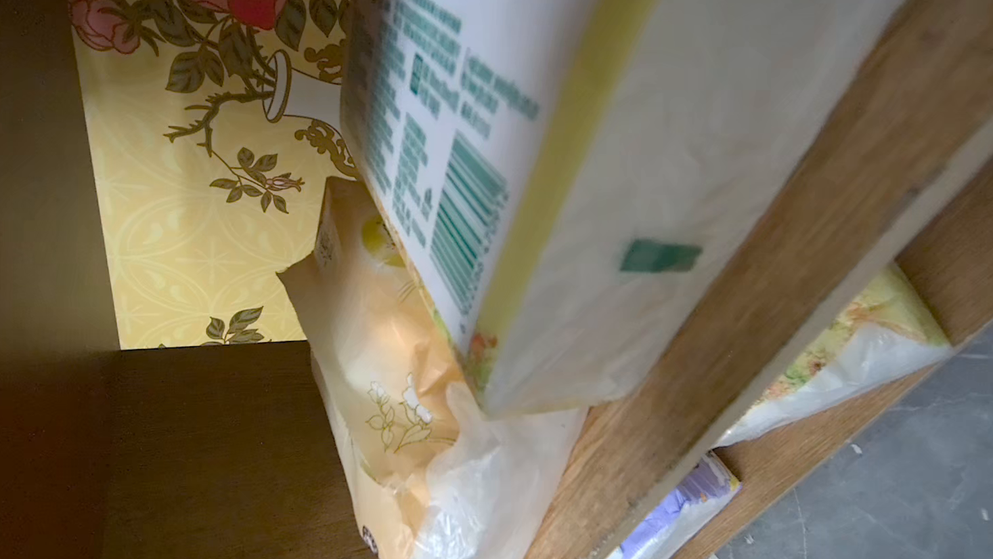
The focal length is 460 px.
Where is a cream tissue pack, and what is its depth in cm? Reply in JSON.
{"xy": [453, 477], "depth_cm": 11.9}
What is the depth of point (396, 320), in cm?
12.8
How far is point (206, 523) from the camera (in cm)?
24.8
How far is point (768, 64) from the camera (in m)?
0.065
